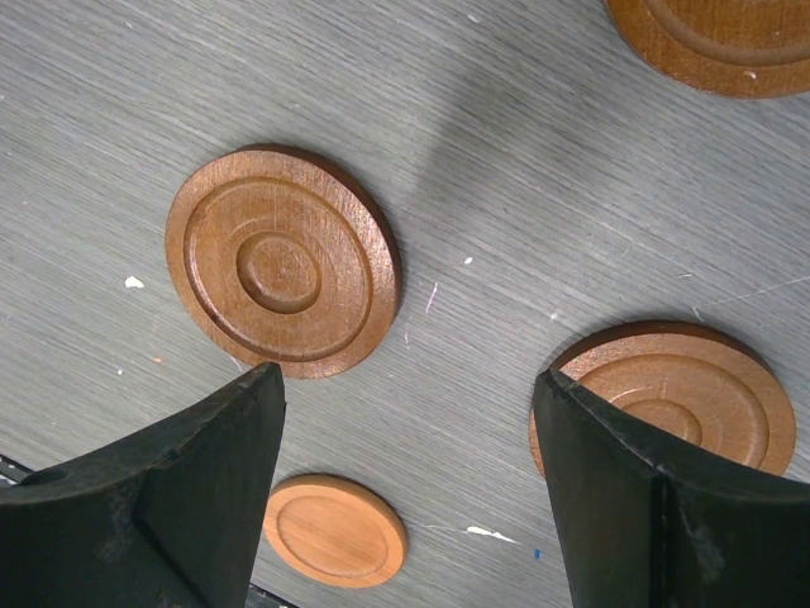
Prompt: Let me know whether the coaster at (x=281, y=252) exceeds 21 cm in width.
Response: No

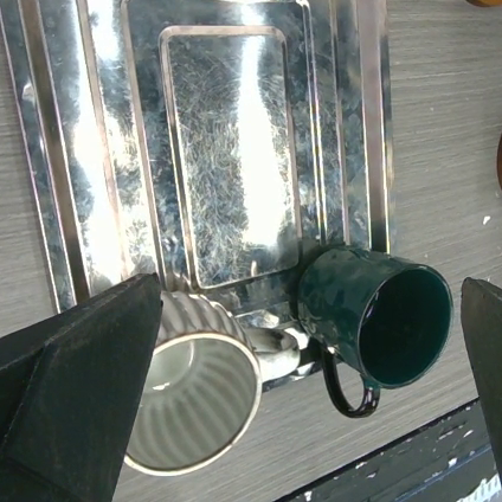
Prompt: Let me know whether the green cup at (x=356, y=282) exceeds 4 cm in width.
Response: Yes

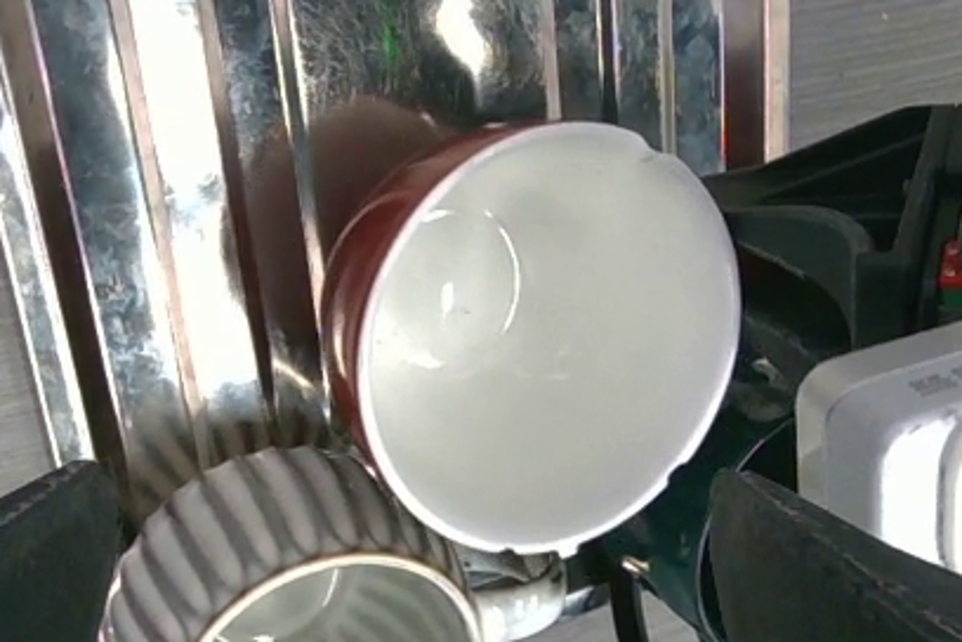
Prompt: Let me know whether the white-inside red-brown cup at (x=534, y=267) exceeds 20 cm in width.
Response: No

